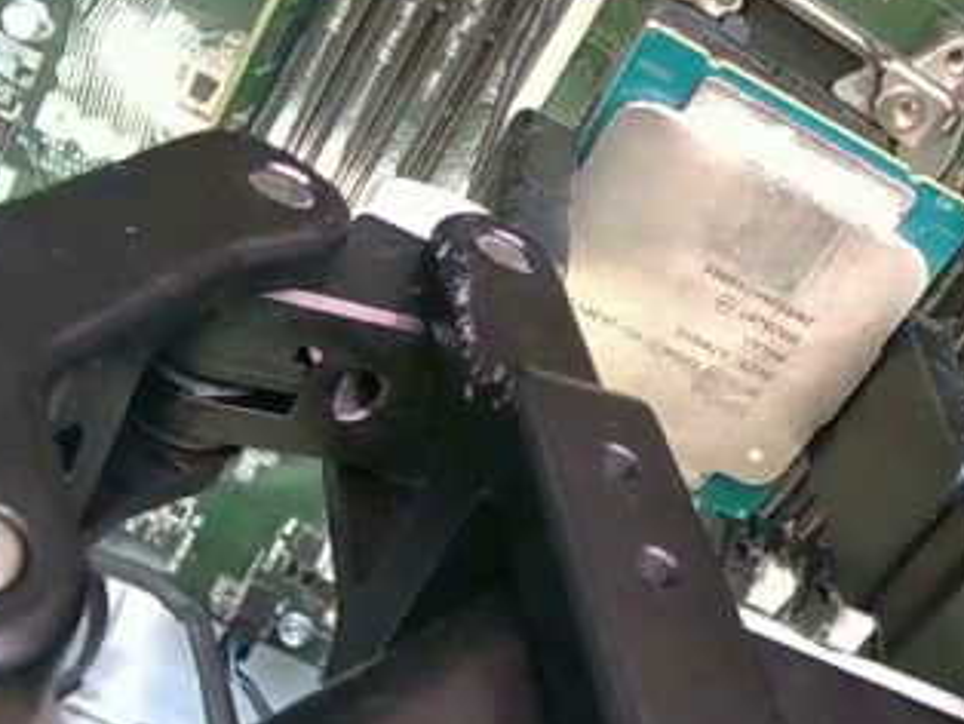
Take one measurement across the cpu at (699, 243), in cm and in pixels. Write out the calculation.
Actual size: about 4.4 cm
Opposite edges: (581, 150), (865, 375)
Size in the image = sqrt((865 - 581)^2 + (375 - 150)^2) = 362 px
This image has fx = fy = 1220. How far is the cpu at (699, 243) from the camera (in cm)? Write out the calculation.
Distance from the camera = focal length * actual size / size in the image = 1220 * 4.4 / 362 = 14.8 cm
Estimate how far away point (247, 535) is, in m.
0.269
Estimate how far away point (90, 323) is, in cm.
7.8
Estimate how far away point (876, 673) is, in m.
0.092
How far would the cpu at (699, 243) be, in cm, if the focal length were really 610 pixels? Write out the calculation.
Distance from the camera = focal length * actual size / size in the image = 610 * 4.4 / 362 = 7.4 cm
